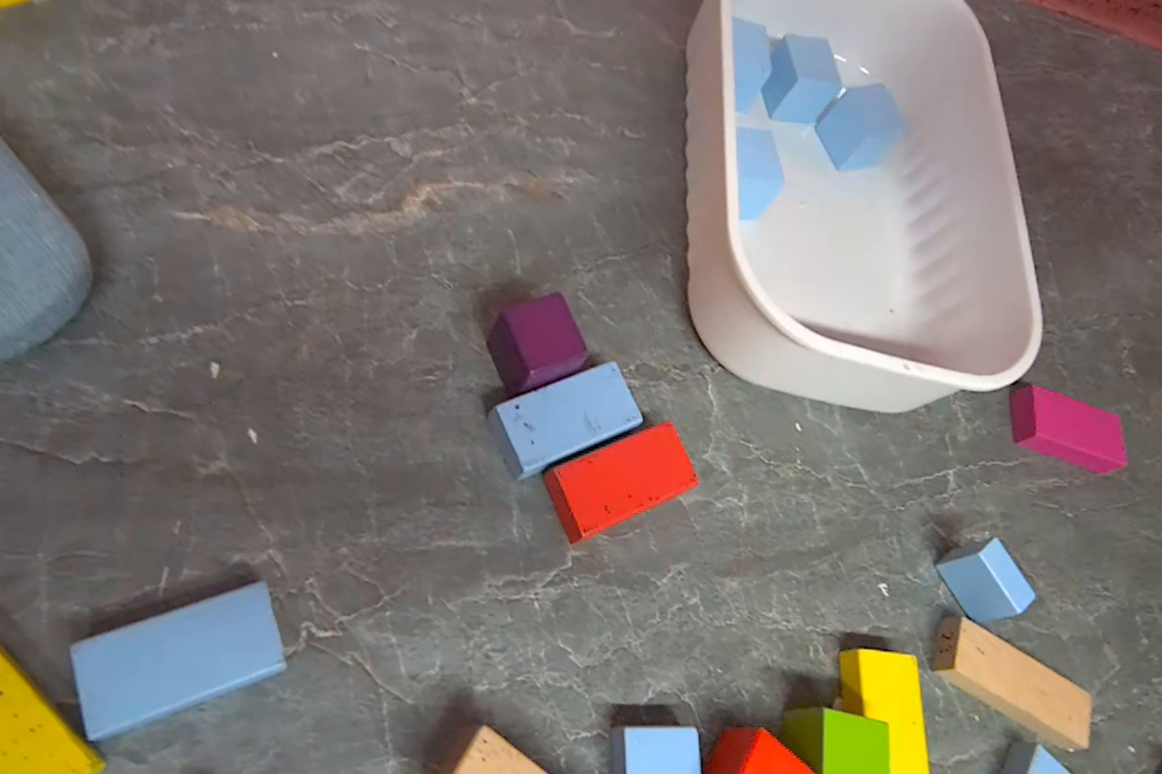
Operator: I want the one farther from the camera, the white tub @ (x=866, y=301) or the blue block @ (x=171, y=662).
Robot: The white tub
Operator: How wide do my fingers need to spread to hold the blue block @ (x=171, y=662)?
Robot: 2.9 cm
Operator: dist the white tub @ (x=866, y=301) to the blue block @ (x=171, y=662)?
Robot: 36.1 cm
